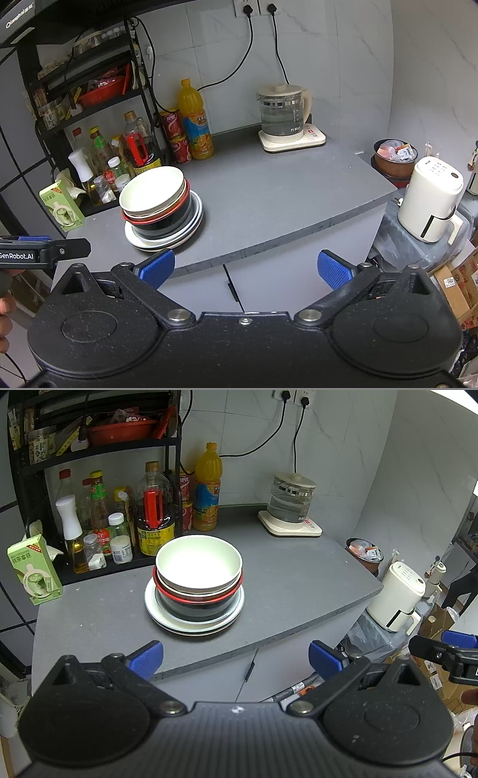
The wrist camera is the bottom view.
Which is at less depth: the orange juice bottle located at (206, 489) or the black rack located at (90, 450)?

The black rack

does the grey counter located at (299, 581) sit closer to the lens than the white bowl located at (198, 563) does
True or false?

False

In the actual world, the black rack located at (90, 450) is how far from the grey counter located at (299, 581)?

604 millimeters

Straight-line distance, the white bowl located at (198, 563) to the orange juice bottle located at (206, 489)?

305 millimeters

Is the spot at pixel (339, 568) more remote from the camera than the red-rimmed bowl located at (197, 596)? True or false?

True

Tell me the distance from the viewpoint to the spot at pixel (277, 491).

688 millimeters

